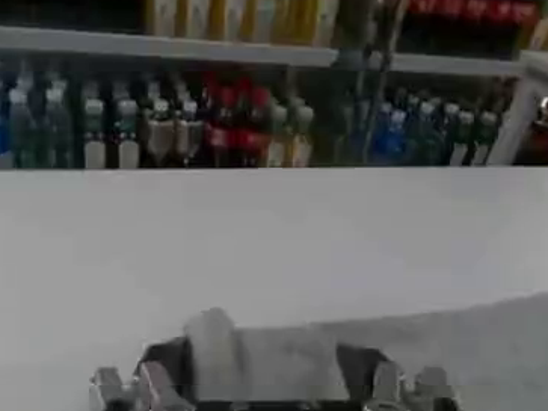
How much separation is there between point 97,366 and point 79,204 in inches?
5.57

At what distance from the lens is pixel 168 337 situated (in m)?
0.233

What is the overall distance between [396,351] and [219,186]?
0.182 metres

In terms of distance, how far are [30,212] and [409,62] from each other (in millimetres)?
1103

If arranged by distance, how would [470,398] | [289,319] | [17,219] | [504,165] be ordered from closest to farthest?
1. [470,398]
2. [289,319]
3. [17,219]
4. [504,165]

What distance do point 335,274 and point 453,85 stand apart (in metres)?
1.400

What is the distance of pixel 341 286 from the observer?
29.4 centimetres

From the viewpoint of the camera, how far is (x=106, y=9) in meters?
1.016

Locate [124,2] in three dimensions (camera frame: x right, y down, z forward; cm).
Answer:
(-30.7, -41.4, 101.9)

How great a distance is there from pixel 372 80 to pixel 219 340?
3.314 ft

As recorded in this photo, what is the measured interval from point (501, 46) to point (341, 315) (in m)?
1.326

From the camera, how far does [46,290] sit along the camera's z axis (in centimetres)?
24.6

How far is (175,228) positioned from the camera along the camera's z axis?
316 mm

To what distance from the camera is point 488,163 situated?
4.286 feet

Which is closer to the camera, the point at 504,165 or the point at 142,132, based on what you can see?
the point at 142,132

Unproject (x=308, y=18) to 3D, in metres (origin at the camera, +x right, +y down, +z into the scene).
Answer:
(0.074, -0.414, 1.145)

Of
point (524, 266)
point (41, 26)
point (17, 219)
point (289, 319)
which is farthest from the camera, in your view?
point (41, 26)

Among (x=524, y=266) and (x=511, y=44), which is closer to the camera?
(x=524, y=266)

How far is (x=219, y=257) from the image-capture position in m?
0.297

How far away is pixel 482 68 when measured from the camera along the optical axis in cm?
133.2

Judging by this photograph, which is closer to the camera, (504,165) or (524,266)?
(524,266)

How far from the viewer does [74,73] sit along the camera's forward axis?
3.901 ft

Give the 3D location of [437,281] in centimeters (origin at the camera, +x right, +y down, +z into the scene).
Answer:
(10.0, 4.8, 31.4)
